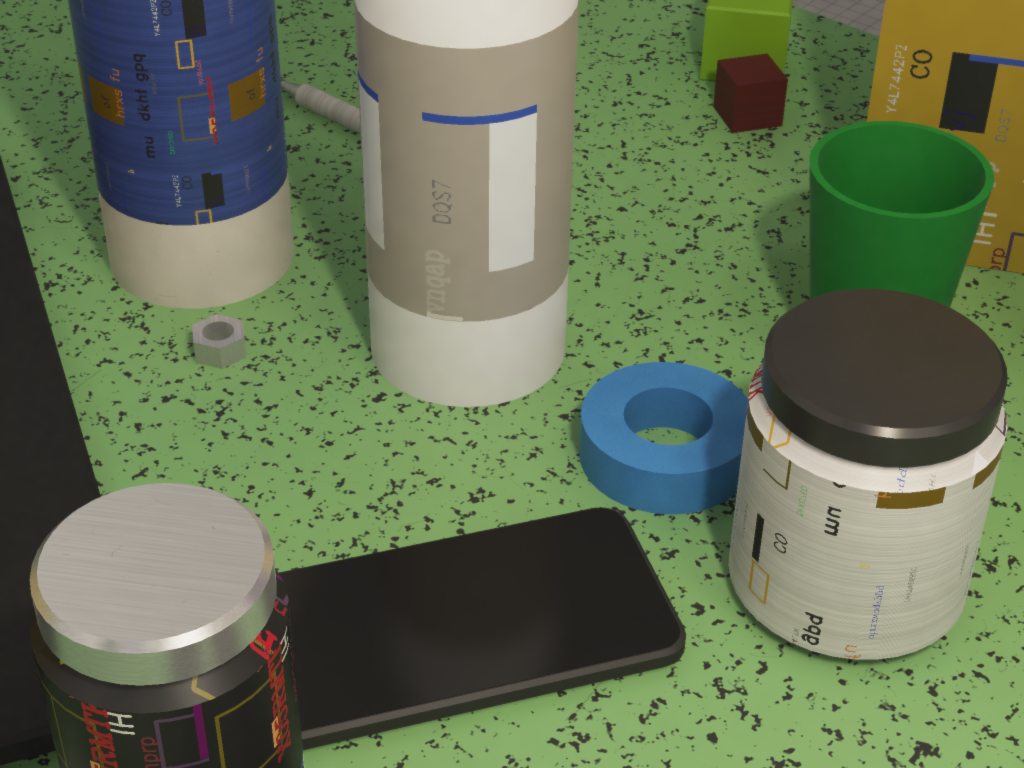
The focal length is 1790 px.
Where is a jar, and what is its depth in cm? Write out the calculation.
Position in the image: (867, 472)
Edges: (848, 657), (892, 290)
Span in pixels = √((892 - 848)² + (657 - 290)²) = 370 px
Actual span ≈ 11.7 cm
Distance = focal length · actual span / span in pixels = 1790 · 11.7 / 370 = 56.6 cm
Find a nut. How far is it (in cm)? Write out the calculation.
Position in the image: (219, 341)
Edges: (194, 344), (243, 338)
Span in pixels = √((243 - 194)² + (344 - 338)²) = 49 px
Actual span ≈ 1.8 cm
Distance = focal length · actual span / span in pixels = 1790 · 1.8 / 49 = 65.8 cm
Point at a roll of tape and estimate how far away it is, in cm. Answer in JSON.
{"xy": [656, 465], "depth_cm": 61.9}
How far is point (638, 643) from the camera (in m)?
0.57
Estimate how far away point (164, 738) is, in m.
0.43
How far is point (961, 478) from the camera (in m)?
0.53
